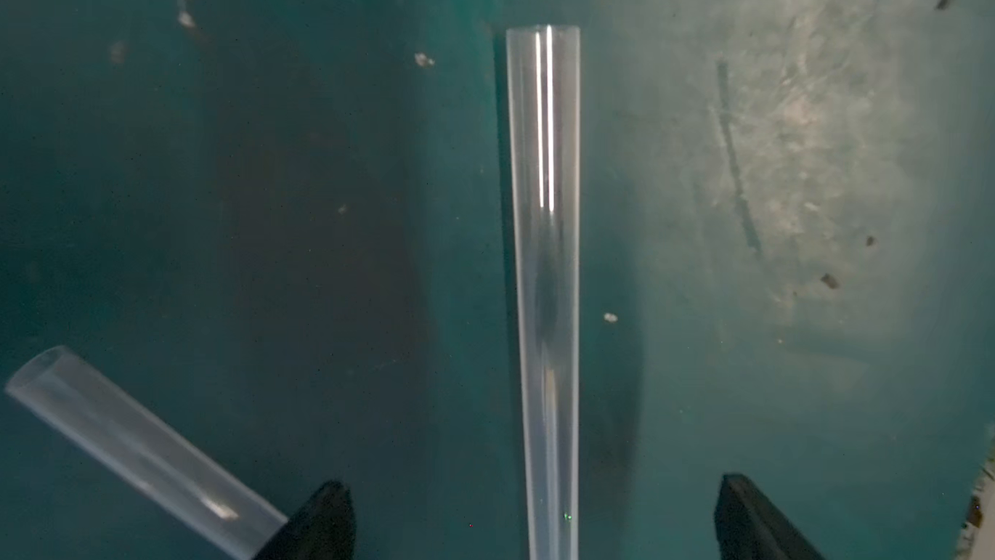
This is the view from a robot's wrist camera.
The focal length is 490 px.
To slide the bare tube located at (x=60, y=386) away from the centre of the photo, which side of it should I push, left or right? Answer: right
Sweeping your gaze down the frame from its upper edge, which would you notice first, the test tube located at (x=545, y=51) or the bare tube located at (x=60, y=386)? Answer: the test tube
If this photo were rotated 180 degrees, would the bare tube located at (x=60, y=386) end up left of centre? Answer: no
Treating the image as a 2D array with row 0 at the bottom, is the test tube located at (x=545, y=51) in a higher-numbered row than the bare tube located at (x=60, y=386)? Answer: yes
